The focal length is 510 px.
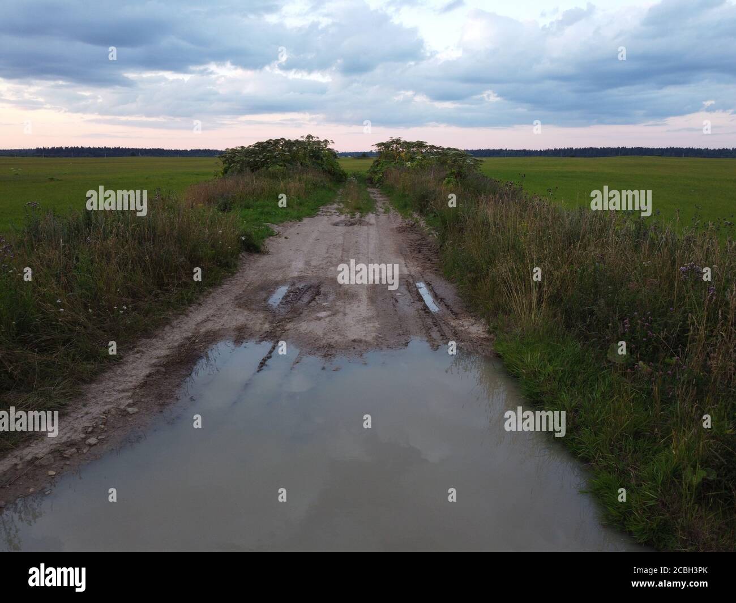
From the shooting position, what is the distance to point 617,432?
4488mm

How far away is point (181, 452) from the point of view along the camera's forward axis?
14.5ft

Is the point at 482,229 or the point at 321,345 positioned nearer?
the point at 321,345

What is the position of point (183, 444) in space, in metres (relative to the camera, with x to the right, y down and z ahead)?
(-1.63, 1.26, 4.55)

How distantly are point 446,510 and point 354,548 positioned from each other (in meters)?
0.76

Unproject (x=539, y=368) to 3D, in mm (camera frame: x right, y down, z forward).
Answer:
(1943, 758, 5840)

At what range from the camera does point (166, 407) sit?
205 inches

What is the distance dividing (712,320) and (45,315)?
755 centimetres

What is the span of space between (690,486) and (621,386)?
57.3 inches

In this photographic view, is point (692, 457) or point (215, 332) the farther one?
point (215, 332)

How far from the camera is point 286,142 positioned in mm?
28344

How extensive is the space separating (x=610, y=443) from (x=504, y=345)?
2.30m

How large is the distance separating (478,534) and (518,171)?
166 ft

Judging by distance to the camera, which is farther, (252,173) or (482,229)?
(252,173)

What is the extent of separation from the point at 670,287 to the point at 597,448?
2.86 metres

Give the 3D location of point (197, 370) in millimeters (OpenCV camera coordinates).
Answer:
(-2027, 813, 6113)

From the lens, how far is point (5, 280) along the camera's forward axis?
641cm

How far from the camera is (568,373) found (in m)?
5.63

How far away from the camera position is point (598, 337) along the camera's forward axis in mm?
6281

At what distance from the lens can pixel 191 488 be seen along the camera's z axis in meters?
3.93

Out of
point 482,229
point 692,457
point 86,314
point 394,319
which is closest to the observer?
point 692,457

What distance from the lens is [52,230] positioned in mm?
8188

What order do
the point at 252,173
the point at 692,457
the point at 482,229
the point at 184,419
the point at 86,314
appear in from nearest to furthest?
the point at 692,457 < the point at 184,419 < the point at 86,314 < the point at 482,229 < the point at 252,173
